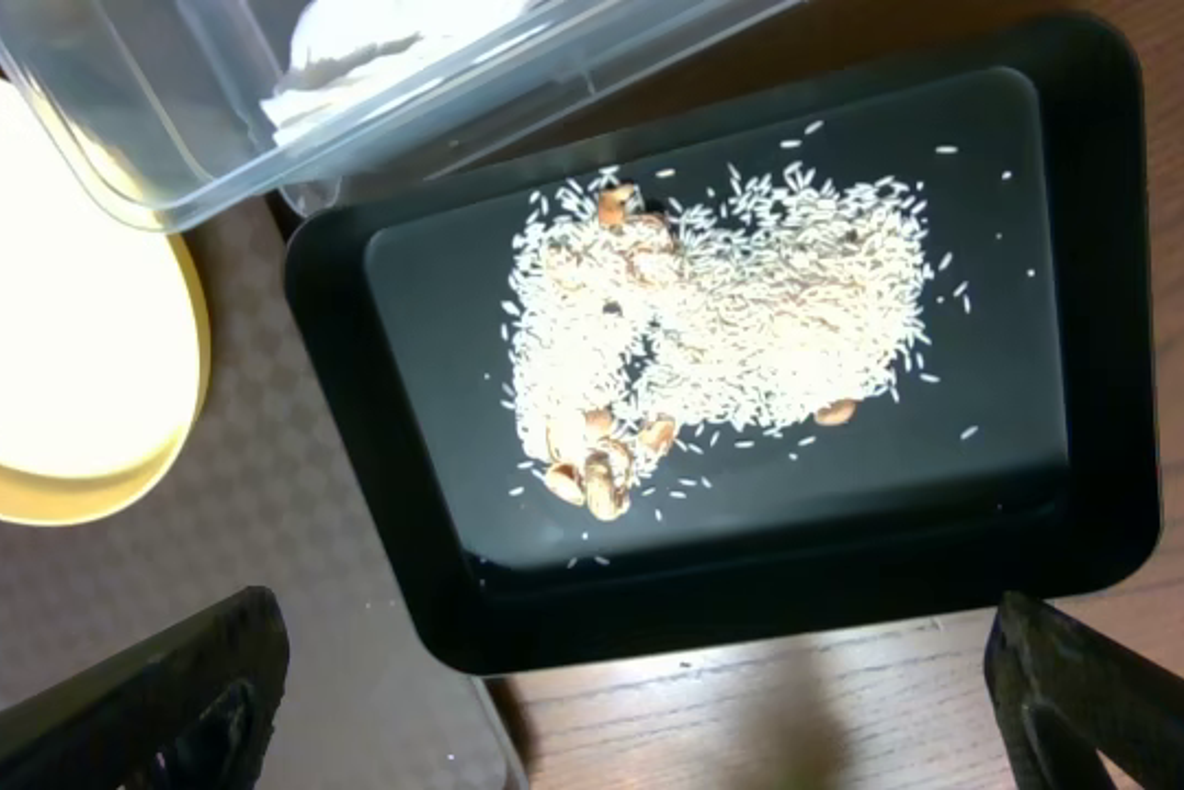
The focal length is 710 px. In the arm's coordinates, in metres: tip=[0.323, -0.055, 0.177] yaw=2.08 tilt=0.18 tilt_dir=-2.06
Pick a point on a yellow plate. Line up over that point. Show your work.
Yellow plate: pixel (71, 325)
Where the gripper would land: (677, 351)
Gap right in the picture ≈ -0.259 m
Gap up in the picture ≈ 0.005 m
Picture right, in the arm's axes = (cos(yaw), sin(yaw)) = (cos(2.08), sin(2.08)) = (-0.487, 0.873)
Picture up, in the arm's axes = (-sin(yaw), cos(yaw)) = (-0.873, -0.487)
Move = gap right × picture right + gap up × picture up = -0.259 × (-0.487, 0.873) + 0.005 × (-0.873, -0.487) = (0.122, -0.229) m
Target = tip + move = (0.323, -0.055) + (0.122, -0.229) = (0.445, -0.284) m
Distance to move = √(0.122² + (-0.229)²) = 0.259 m
Already lined up (within 0.02 m)? 0.259 ≥ 0.02, so no
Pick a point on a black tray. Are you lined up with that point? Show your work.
Black tray: pixel (913, 518)
Where the gripper would land: (677, 351)
Gap right in the picture ≈ 0.095 m
Gap up in the picture ≈ -0.067 m
Picture right, in the arm's axes = (cos(yaw), sin(yaw)) = (cos(2.08), sin(2.08)) = (-0.487, 0.873)
Picture up, in the arm's axes = (-sin(yaw), cos(yaw)) = (-0.873, -0.487)
Move = gap right × picture right + gap up × picture up = 0.095 × (-0.487, 0.873) + (-0.067) × (-0.873, -0.487) = (0.012, 0.116) m
Target = tip + move = (0.323, -0.055) + (0.012, 0.116) = (0.335, 0.061) m
Distance to move = √(0.012² + 0.116²) = 0.117 m
Lined up (within 0.02 m)? 0.117 ≥ 0.02, so no
